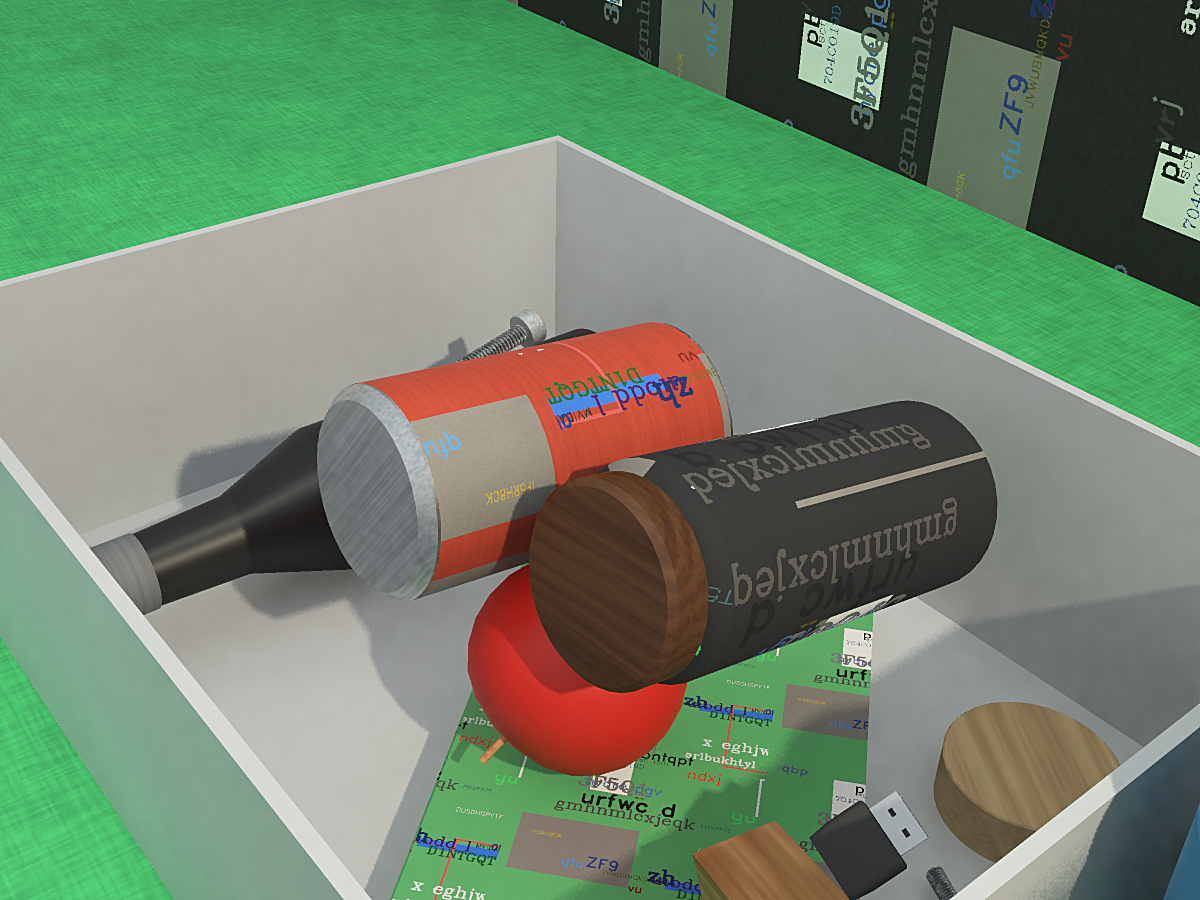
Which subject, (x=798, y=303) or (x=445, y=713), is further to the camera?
(x=798, y=303)

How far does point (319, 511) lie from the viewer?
0.520 metres

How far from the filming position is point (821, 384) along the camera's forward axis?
0.556 meters

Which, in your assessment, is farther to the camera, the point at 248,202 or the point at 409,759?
the point at 248,202

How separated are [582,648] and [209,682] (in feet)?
0.621

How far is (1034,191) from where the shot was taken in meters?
0.849

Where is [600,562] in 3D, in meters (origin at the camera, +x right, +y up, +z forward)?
(0.000, -0.030, 0.365)

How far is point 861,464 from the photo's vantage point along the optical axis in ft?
1.329

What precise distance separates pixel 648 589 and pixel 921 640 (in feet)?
0.703

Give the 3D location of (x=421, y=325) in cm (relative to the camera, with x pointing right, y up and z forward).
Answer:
(-8.3, 5.8, 64.1)

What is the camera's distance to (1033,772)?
1.472 feet

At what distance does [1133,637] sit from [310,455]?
0.305 m

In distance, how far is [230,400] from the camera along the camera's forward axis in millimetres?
592

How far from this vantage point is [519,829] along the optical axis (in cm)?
42.7

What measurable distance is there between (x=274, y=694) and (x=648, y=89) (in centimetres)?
69.4

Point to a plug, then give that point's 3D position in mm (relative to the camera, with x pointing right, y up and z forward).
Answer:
(868,844), at (70, -103, 359)

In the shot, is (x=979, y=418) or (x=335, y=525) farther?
(x=979, y=418)

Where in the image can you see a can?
[499, 448]

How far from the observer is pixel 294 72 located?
1.078 meters
